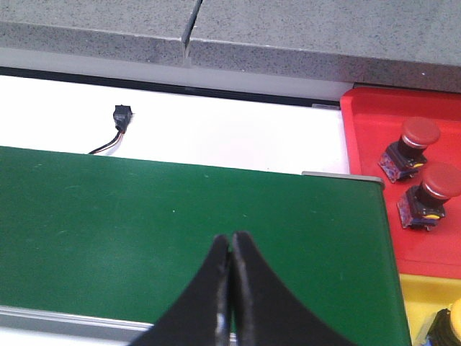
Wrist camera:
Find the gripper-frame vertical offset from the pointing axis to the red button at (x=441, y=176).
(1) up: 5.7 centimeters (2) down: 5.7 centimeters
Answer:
(2) down: 5.7 centimeters
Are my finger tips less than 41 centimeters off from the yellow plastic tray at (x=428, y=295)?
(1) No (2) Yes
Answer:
(2) Yes
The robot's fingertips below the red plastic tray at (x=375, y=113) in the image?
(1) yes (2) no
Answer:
(1) yes
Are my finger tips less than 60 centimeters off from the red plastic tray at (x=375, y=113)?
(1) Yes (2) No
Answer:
(1) Yes
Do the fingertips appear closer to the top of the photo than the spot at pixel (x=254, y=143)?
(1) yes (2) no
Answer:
(2) no
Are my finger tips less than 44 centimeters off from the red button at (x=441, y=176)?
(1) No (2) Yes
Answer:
(2) Yes
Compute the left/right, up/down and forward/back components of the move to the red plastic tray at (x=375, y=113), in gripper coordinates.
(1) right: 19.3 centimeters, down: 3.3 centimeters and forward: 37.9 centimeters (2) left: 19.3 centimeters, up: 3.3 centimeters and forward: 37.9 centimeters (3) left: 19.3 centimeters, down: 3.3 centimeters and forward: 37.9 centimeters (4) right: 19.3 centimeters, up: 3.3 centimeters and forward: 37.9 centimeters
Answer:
(1) right: 19.3 centimeters, down: 3.3 centimeters and forward: 37.9 centimeters
